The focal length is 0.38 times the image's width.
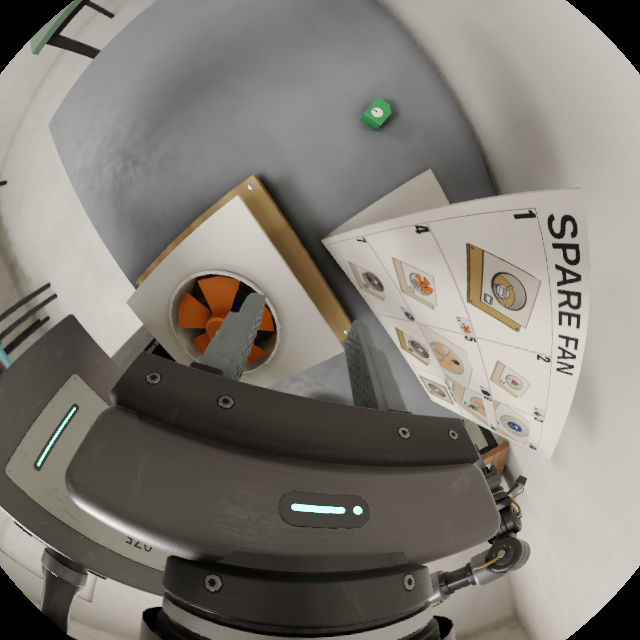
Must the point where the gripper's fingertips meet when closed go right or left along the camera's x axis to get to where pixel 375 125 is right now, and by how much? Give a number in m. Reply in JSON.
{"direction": "right", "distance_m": 0.078}

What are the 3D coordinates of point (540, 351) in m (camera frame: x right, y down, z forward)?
(0.191, 0.027, 0.148)

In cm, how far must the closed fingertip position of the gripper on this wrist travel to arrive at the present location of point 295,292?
13.7

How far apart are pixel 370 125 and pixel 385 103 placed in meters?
0.039

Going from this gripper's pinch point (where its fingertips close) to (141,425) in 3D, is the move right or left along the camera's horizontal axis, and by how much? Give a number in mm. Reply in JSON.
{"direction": "left", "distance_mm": 30}

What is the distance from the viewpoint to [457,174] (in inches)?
10.83

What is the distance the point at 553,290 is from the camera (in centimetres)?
10.7

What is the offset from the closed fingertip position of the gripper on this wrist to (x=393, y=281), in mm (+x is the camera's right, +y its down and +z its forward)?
(93, -45, 116)

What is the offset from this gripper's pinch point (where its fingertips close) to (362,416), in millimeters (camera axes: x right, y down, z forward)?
(20, 27, -87)

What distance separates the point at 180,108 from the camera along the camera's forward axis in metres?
0.216

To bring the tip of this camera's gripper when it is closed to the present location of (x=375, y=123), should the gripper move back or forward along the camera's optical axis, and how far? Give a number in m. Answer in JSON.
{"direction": "forward", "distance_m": 0.074}

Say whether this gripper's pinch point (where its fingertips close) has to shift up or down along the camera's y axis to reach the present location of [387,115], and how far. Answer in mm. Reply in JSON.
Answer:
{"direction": "up", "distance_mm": 252}

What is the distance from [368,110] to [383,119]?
22mm

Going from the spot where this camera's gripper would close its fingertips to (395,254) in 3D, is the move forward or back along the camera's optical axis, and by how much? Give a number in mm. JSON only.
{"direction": "forward", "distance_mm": 74}

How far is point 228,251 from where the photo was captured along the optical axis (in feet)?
0.843

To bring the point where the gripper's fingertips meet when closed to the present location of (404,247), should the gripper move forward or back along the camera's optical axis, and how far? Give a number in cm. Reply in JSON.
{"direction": "forward", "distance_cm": 5.6}

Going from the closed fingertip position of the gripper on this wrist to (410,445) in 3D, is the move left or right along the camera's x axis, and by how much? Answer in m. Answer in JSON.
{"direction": "right", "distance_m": 0.034}

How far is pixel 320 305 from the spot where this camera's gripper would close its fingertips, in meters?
0.208

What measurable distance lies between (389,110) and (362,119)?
0.127 ft

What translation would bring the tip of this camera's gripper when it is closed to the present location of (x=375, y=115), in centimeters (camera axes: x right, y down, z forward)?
(7.5, -24.8, 6.3)
